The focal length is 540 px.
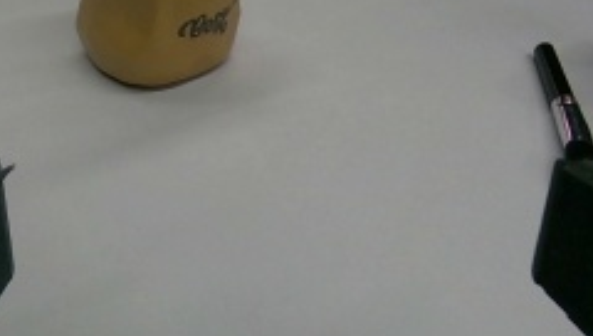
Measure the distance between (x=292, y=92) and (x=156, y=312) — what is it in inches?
5.98

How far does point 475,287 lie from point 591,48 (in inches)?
11.15

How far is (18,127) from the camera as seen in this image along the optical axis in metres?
0.217

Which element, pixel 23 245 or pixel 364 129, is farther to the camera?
pixel 364 129

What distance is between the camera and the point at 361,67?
323 mm

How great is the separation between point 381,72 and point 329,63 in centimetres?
3.1

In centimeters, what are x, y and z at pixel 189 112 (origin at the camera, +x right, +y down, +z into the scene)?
(-5.2, -2.7, 25.2)

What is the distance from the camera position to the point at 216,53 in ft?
0.891

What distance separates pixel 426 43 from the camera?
1.203 ft

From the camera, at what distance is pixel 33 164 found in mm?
202

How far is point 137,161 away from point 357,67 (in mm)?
155

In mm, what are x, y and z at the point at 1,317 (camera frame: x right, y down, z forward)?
(-88, 45, 150)

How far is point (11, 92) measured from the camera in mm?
235

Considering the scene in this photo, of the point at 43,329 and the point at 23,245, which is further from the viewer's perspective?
the point at 23,245

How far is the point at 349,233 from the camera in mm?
214

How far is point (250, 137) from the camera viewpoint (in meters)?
0.248

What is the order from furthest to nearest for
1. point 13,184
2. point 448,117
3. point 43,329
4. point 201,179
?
point 448,117, point 201,179, point 13,184, point 43,329

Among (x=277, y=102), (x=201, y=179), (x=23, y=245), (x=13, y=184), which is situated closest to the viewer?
(x=23, y=245)

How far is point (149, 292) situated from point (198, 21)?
5.27 inches

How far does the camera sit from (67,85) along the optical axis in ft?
0.813

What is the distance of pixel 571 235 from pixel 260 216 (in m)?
0.133

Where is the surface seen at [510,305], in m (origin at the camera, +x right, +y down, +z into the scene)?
(0.075, 0.049, 0.205)

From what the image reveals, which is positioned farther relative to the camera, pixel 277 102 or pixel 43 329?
pixel 277 102
